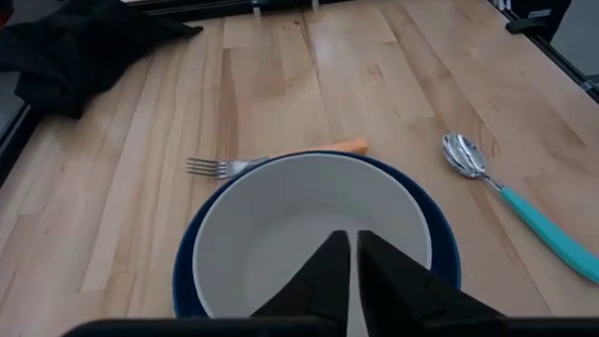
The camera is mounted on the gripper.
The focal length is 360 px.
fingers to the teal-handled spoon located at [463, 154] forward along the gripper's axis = 260mm.
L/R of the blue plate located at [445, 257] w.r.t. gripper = Right.
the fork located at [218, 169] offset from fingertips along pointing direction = 278mm.
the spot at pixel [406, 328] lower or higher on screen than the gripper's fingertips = Lower.
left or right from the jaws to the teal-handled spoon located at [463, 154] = Right.
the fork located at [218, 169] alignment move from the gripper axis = Left by 126mm and down by 57mm.
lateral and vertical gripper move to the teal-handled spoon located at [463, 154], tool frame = Right by 133mm and down by 34mm.
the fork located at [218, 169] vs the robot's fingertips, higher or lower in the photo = Higher.
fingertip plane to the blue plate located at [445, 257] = 109mm.
